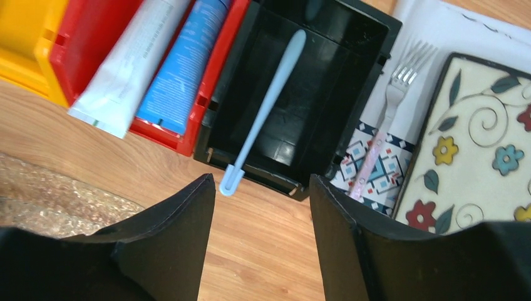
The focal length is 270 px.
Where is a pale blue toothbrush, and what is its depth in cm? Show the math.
Location: (265, 110)
Opposite edges: (223, 195), (304, 31)
Size in the image = √((304 - 223)² + (195 - 31)²) = 183 px
True size ≈ 18.4 cm
Distance = focal length · true size / size in the image = 270 · 18.4 / 183 = 27.1 cm
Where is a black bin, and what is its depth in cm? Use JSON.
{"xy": [325, 56], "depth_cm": 29.0}
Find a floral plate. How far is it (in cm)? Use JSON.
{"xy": [476, 144], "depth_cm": 30.6}
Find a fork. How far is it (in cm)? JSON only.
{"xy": [388, 120], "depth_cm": 29.8}
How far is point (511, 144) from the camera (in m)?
0.31
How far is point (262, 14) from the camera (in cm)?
21.8
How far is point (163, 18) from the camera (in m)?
0.24
